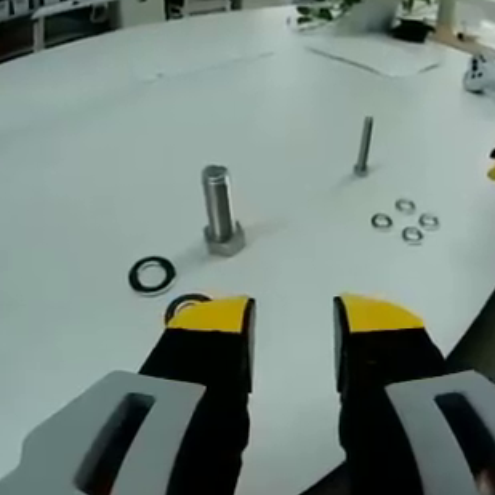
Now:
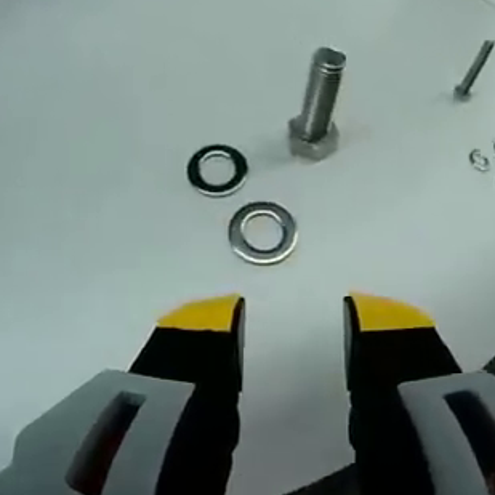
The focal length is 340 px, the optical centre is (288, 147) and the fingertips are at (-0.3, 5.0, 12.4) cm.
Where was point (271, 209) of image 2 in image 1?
[196, 299]
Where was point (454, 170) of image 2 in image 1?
[357, 236]
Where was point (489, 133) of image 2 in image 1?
[392, 196]
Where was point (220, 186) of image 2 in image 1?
[155, 287]
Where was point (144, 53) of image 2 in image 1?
[86, 190]
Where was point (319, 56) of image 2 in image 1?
[206, 173]
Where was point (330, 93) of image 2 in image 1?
[223, 200]
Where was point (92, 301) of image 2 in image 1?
[63, 386]
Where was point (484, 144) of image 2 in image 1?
[386, 207]
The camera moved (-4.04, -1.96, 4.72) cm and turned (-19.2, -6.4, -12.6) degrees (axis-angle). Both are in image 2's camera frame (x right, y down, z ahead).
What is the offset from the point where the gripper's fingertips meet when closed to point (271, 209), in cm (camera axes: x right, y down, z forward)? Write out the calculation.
In image 1: (196, 299)
Lens distortion: too large to triangulate
Estimated depth ≈ 18.8 cm
Right of the camera = (x - centre x) * depth / focal length = (271 - 288) * 18.8 / 340 = -0.9 cm
Down from the camera = (y - centre y) * depth / focal length = (209 - 147) * 18.8 / 340 = 3.4 cm
From the fingertips = (right, down, depth) - fingertips = (-0.9, 3.4, 18.8) - (-0.3, 5.0, 12.4) = (-0.6, -1.6, 6.4) cm
Between the fingers? no
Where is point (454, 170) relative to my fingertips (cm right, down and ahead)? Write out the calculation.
In image 1: (357, 236)
Lens distortion: too large to triangulate
Estimated depth ≈ 22.3 cm
Right of the camera ≈ 11.9 cm
Down from the camera ≈ 1.6 cm
From the fingertips = (right, down, depth) - fingertips = (11.9, 1.6, 22.3) - (-0.3, 5.0, 12.4) = (12.2, -3.4, 9.9) cm
Between the fingers? no
